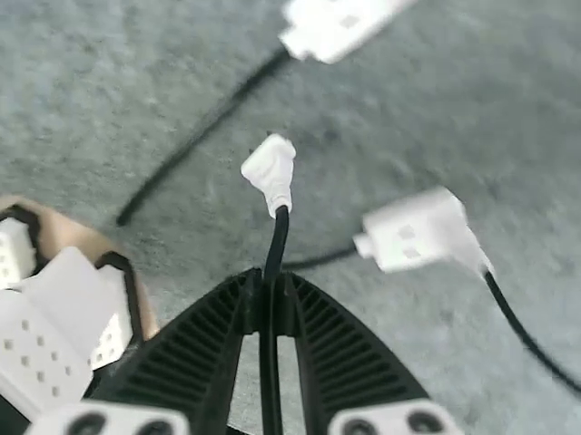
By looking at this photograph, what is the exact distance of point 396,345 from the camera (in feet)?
0.878

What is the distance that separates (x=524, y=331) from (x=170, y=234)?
0.232 m

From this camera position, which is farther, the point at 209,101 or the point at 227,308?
the point at 209,101

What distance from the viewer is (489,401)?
0.292m

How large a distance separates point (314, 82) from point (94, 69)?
104 mm

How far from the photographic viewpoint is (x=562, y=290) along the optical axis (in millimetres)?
257

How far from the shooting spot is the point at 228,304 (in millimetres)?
113

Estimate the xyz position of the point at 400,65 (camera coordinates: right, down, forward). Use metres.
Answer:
(0.049, -0.074, 0.200)

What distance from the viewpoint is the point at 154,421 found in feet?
0.237

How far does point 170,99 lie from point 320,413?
16.7cm

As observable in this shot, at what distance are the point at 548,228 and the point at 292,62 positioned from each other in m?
0.174

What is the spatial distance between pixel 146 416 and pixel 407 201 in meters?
0.183

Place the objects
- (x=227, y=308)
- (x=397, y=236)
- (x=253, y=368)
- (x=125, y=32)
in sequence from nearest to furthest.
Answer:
(x=227, y=308) → (x=125, y=32) → (x=397, y=236) → (x=253, y=368)

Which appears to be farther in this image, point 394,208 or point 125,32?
point 394,208

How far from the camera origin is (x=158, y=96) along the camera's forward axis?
19.9 centimetres

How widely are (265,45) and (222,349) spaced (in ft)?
0.487

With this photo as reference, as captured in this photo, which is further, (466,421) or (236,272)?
(466,421)

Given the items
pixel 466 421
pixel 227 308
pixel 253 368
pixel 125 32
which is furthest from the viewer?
pixel 466 421

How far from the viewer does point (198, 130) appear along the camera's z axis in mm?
206

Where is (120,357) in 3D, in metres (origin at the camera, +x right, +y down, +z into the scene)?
(-0.102, 0.080, 0.235)

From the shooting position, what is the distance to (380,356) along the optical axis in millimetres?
94

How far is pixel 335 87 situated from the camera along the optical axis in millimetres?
202

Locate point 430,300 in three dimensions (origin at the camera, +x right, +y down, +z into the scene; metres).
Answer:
(0.081, 0.051, 0.254)
